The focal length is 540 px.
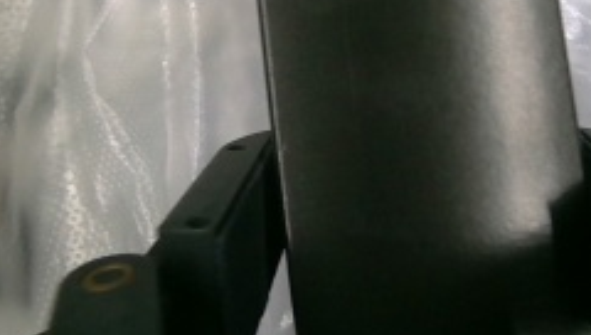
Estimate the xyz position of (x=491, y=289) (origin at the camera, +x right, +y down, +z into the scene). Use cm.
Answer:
(2.9, 1.8, 7.8)

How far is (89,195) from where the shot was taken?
12.8 centimetres

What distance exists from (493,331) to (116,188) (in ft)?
0.290

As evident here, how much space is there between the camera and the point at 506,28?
7.8 cm

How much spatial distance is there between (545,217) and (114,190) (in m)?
0.093

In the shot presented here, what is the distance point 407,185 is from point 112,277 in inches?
1.63

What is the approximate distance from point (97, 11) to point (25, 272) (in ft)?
0.195

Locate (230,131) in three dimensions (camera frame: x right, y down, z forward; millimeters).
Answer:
(-15, -9, 131)

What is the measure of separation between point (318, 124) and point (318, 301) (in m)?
0.027

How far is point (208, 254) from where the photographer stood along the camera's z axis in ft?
0.231

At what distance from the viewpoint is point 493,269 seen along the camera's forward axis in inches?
3.08

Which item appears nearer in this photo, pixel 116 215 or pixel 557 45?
pixel 557 45

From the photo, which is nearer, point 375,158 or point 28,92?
point 375,158

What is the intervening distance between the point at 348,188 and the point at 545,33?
0.128 feet

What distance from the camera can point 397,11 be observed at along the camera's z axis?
0.263 ft

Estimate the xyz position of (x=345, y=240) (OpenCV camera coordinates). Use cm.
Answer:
(0.8, 1.1, 8.2)

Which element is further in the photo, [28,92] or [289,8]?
[28,92]

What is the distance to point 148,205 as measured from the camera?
0.131 metres

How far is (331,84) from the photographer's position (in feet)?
0.270

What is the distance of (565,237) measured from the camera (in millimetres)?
77

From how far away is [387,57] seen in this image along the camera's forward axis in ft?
0.265
